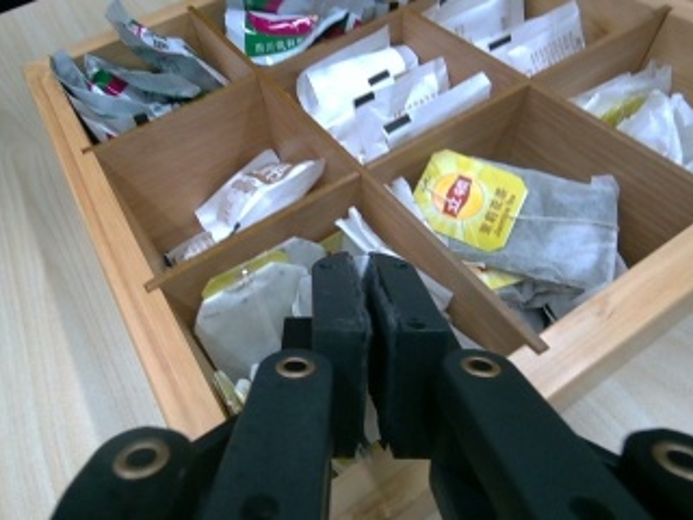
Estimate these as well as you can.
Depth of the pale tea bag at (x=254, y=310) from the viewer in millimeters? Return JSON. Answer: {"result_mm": 138}
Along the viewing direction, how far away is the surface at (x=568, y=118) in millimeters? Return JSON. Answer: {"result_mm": 156}
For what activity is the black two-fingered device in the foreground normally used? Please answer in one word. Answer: Gripping
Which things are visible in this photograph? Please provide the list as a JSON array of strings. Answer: ["black gripper", "wooden compartment box", "tea bags", "yellow tags", "white packets", "silver packets", "light wood-grain surface"]
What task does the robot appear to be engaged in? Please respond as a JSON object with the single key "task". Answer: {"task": "reaching into a compartment to pick up or place an item"}
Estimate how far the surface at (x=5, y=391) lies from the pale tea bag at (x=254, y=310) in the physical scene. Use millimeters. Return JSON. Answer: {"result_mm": 135}
